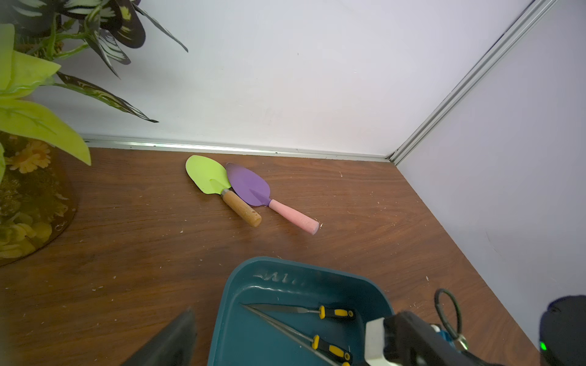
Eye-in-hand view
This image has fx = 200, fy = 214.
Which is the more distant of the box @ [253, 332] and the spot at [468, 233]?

The spot at [468, 233]

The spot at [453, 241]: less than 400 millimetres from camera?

No

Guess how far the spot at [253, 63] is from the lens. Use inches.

14 inches

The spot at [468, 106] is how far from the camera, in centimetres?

59 centimetres

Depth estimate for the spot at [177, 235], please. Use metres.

0.31 metres

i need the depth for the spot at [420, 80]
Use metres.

0.54 metres

